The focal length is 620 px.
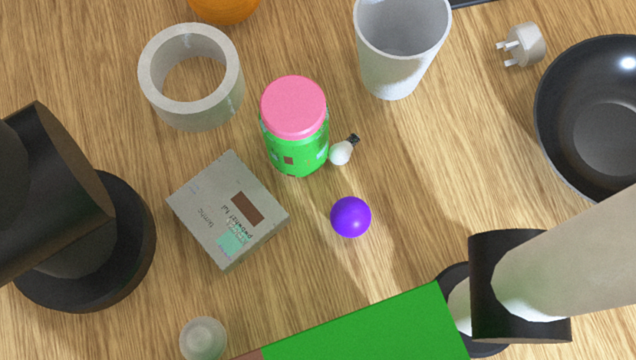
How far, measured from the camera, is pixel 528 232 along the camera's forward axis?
410 mm

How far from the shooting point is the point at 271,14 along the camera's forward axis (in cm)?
68.5

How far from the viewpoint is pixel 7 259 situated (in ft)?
1.397

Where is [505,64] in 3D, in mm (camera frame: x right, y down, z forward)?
(197, -121, 652)

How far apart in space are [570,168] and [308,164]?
26.0 cm

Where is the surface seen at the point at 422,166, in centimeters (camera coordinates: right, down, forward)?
(10.6, -1.3, 62.9)

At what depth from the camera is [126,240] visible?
575mm

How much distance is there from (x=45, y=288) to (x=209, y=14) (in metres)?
0.308

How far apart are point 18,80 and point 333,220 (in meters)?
0.373

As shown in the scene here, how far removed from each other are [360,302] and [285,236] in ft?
0.318

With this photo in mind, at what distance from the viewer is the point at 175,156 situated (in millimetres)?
636

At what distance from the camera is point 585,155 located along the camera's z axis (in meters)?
0.626

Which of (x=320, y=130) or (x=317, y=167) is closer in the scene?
(x=320, y=130)

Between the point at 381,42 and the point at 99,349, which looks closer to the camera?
the point at 99,349

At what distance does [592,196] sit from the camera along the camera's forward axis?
591mm

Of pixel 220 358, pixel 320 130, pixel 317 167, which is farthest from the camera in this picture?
pixel 317 167

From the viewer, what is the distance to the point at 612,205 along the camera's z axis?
0.269 meters

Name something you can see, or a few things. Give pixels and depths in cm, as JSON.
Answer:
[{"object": "bulb", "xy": [343, 150], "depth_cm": 61.3}, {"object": "ball", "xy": [202, 340], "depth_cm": 54.0}, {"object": "jar", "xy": [294, 124], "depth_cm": 52.2}, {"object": "box", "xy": [228, 211], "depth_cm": 59.0}]
